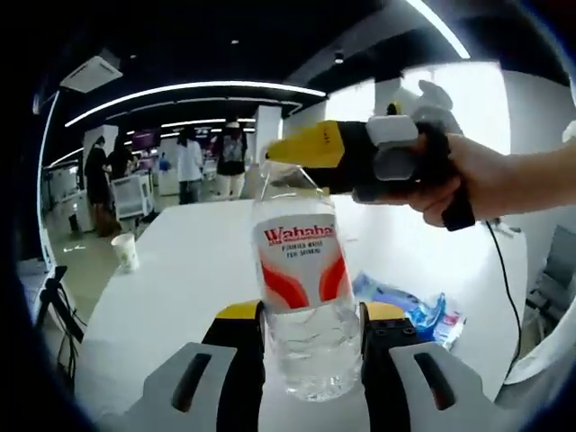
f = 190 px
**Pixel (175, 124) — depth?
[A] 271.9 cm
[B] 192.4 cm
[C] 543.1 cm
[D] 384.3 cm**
[D] 384.3 cm

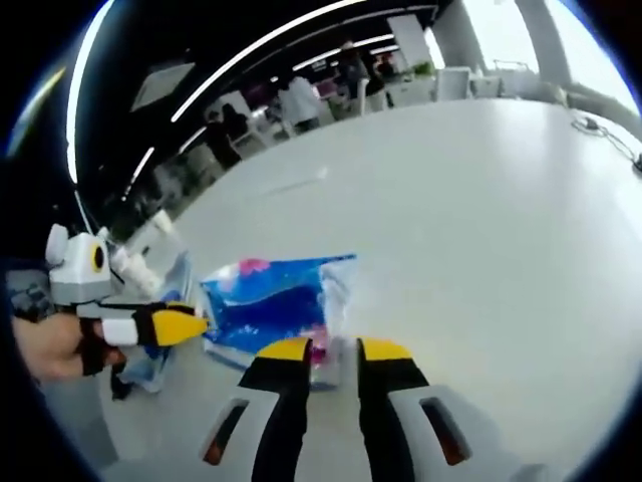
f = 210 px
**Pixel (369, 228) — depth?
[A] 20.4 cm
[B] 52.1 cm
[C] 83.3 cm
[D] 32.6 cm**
[A] 20.4 cm

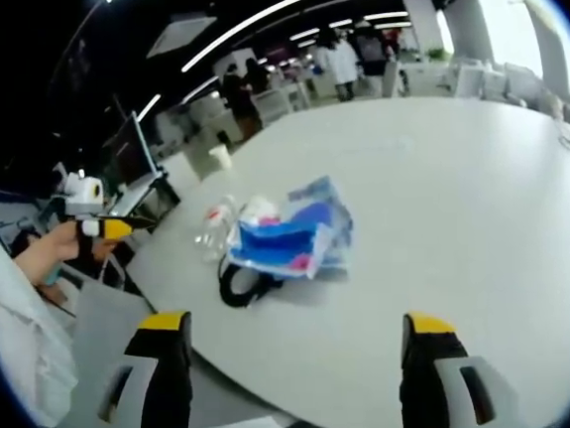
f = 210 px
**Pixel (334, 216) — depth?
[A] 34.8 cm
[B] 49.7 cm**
[A] 34.8 cm

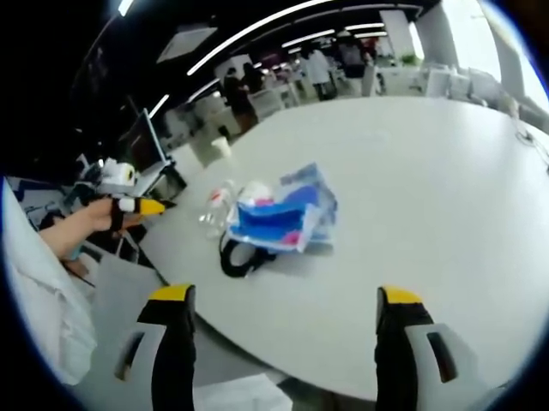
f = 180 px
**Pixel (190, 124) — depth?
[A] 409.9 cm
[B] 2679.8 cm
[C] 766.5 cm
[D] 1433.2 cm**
[A] 409.9 cm

